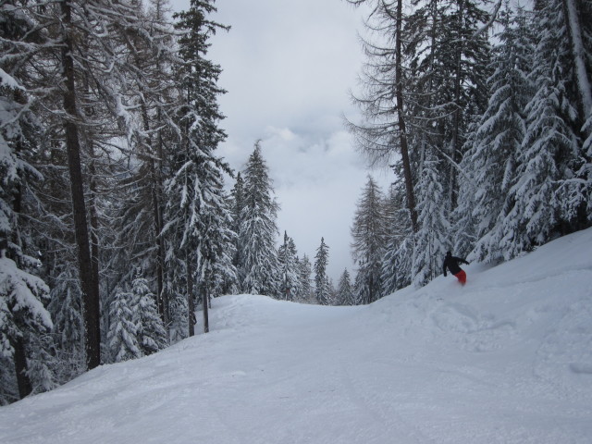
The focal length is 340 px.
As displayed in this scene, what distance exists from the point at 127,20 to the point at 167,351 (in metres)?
8.98

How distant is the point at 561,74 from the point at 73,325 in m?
22.9

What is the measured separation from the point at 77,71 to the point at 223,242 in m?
13.1

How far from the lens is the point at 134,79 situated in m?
8.96

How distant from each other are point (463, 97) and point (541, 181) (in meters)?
10.5

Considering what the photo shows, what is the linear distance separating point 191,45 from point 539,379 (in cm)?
1916

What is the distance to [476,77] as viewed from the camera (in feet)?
56.4

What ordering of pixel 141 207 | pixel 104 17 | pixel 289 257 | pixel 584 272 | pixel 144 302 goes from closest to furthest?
pixel 584 272 < pixel 104 17 < pixel 144 302 < pixel 141 207 < pixel 289 257

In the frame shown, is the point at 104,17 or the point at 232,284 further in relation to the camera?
the point at 232,284

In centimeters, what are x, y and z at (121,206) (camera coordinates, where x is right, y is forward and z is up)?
(-1010, 1945, 88)

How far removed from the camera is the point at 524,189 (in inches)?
368

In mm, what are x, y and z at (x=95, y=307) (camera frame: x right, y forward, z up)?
(-5525, 9266, -2361)

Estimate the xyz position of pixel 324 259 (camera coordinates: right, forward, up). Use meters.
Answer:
(4.56, 54.25, -6.05)

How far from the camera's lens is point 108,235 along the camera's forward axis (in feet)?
52.2

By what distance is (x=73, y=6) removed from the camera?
7.96 m

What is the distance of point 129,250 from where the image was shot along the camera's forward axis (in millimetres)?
19828

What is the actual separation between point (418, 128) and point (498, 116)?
11.1 feet

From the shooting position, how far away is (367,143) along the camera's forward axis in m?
14.5

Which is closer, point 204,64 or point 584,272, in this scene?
point 584,272

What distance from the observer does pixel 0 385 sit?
12.1 metres

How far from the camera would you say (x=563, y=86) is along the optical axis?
9.38 m

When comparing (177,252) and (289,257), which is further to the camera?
(289,257)

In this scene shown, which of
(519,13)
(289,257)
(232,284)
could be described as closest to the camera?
(519,13)
